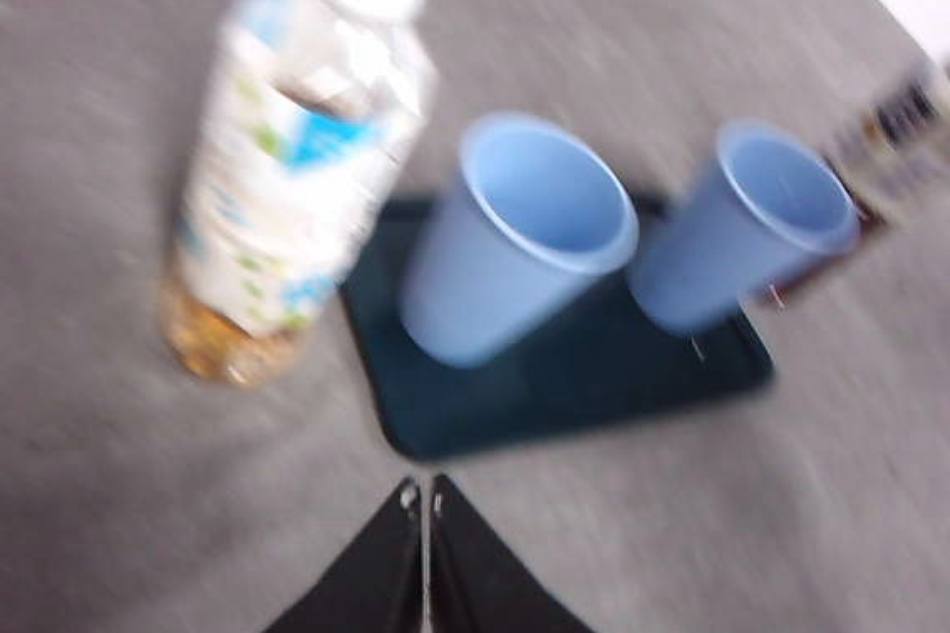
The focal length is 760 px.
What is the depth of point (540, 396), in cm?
40.6
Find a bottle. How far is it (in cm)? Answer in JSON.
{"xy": [322, 81], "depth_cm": 21.7}
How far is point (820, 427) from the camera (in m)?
0.482
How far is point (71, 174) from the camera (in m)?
0.375
